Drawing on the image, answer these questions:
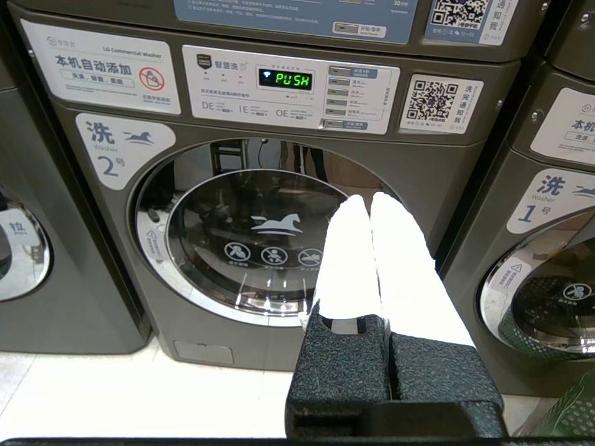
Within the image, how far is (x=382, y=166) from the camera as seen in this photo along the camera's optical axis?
0.629 meters

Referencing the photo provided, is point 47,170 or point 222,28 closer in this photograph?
point 222,28

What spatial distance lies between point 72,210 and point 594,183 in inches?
36.17

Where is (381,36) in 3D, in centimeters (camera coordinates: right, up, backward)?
(10.2, 22.5, -47.7)

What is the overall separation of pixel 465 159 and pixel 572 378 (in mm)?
820

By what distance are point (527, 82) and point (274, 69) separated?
36.1 cm

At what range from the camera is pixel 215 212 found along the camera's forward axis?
74.8 cm

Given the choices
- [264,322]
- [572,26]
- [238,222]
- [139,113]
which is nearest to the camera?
[572,26]

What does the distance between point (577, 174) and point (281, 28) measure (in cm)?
48.1

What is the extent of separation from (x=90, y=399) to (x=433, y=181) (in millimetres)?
1087

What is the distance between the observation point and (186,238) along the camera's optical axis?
31.67 inches

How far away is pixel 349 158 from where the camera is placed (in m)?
0.620

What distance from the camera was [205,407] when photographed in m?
1.142

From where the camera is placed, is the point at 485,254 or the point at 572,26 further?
the point at 485,254

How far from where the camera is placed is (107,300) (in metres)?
1.023

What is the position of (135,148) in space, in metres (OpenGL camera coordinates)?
(-0.246, 0.113, -0.641)

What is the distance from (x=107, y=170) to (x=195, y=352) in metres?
0.650

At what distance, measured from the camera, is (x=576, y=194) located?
598 mm

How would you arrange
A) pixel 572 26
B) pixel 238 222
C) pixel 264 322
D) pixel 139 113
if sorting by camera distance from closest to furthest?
pixel 572 26 → pixel 139 113 → pixel 238 222 → pixel 264 322

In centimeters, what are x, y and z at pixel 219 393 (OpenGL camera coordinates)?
(-21.9, -48.4, -116.7)

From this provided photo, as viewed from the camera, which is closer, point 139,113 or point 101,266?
point 139,113

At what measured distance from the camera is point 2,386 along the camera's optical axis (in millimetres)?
1175

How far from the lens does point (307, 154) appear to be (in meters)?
0.623
